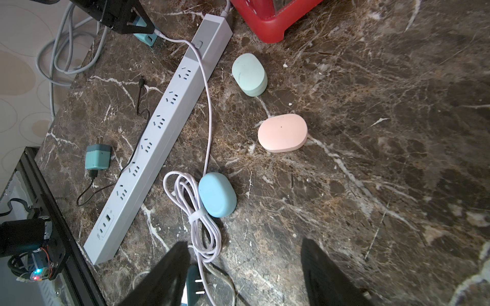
Input: wrist cam says up or down from the tool axis for the white power strip?
Output: Up
Input: depth of the white power strip
Use cm.
Output: 27.3 centimeters
Input: Right or left: which way to slide the gripper toward the white power strip?
Output: Left
